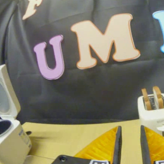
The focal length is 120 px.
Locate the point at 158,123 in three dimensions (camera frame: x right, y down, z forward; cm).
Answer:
(19.4, 13.2, 26.2)

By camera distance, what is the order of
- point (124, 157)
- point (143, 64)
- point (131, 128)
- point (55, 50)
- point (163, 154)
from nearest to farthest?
point (163, 154), point (124, 157), point (131, 128), point (143, 64), point (55, 50)

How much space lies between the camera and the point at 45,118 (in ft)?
2.85

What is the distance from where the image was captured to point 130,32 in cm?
58.7

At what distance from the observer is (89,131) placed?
0.59 m

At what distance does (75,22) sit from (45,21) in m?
0.28

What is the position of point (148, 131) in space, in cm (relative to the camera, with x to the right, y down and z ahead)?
(6.7, 6.4, 10.7)

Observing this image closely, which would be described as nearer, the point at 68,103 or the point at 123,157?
the point at 123,157

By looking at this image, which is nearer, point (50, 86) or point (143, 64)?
point (143, 64)

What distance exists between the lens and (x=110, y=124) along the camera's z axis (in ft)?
1.97

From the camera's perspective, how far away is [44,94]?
834 mm

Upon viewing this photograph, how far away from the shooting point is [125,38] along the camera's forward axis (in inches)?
23.61

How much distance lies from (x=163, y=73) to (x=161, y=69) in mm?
24

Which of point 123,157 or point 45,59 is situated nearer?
point 123,157

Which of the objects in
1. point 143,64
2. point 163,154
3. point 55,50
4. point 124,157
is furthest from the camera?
point 55,50

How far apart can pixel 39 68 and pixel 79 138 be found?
582 millimetres

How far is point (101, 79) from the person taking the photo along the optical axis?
68.1 cm

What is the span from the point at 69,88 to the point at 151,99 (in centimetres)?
49.4

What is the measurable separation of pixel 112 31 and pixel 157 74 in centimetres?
37.4

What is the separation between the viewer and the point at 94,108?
731mm

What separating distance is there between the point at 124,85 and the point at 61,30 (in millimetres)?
574

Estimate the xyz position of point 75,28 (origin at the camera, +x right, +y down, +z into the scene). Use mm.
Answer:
(-69, -368, 697)

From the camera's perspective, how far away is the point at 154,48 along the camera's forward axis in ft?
1.76
